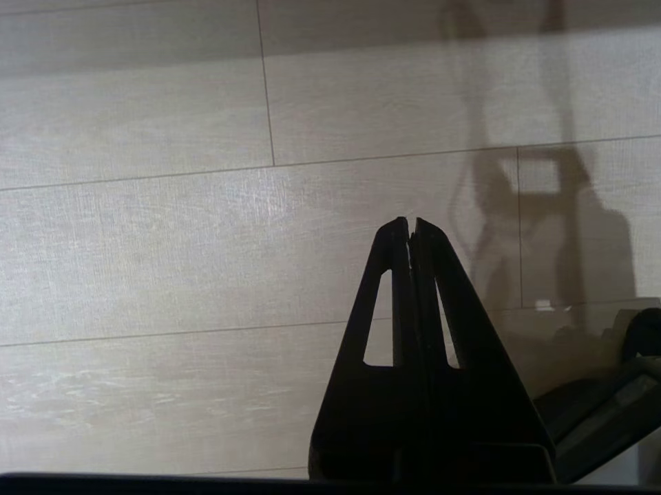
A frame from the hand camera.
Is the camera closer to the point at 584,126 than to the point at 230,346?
yes
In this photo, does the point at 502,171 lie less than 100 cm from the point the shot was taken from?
yes
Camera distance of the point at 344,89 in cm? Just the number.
52.0
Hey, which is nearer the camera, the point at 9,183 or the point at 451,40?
point at 451,40
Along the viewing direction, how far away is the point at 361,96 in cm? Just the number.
51.9
